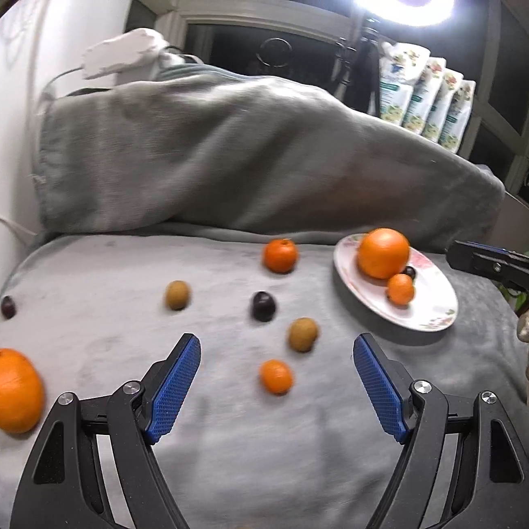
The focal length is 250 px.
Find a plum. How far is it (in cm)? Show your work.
Location: (263, 306)
Edge pixels: (260, 322), (266, 292)
Span in the image = √((266 − 260)² + (322 − 292)²) = 31 px
Physical span ≈ 2.9 cm
Depth = focal length × physical span ÷ span in the image = 250 × 2.9 ÷ 31 = 23.4 cm
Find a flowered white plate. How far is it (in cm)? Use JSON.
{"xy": [436, 313], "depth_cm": 25.9}
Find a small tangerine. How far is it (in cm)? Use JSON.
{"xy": [276, 376], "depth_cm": 17.6}
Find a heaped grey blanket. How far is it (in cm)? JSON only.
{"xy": [241, 154], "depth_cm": 25.8}
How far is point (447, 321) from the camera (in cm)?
23.5
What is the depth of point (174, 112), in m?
0.21
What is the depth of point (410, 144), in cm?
28.5
